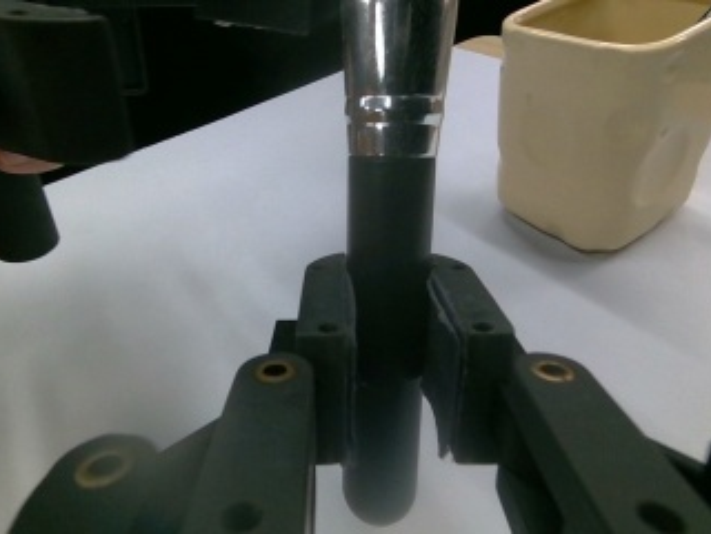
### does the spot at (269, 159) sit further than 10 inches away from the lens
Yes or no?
yes

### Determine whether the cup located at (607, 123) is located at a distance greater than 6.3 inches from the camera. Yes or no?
yes

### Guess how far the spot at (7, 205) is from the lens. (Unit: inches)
approximately 7.7 inches

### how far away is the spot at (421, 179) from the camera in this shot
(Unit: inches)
approximately 2.9 inches

